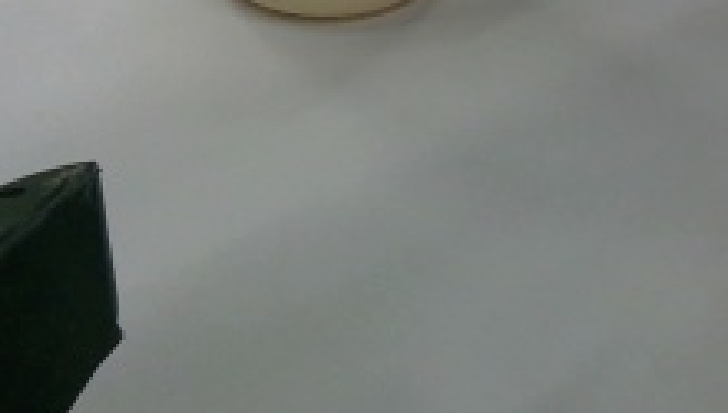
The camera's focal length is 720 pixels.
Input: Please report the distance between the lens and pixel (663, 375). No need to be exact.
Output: Maybe 17 cm.
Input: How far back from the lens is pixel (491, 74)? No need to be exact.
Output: I'd say 26 cm.
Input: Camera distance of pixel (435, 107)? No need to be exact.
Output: That's 24 cm.
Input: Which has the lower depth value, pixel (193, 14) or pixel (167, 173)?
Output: The closer one is pixel (167, 173).
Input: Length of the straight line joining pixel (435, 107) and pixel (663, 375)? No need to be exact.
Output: roughly 11 cm
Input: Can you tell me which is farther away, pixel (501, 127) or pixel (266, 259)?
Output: My answer is pixel (501, 127).
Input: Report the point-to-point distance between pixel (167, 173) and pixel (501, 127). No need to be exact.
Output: Approximately 11 cm.
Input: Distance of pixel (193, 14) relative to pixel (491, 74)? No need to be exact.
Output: Best guess: 12 cm.
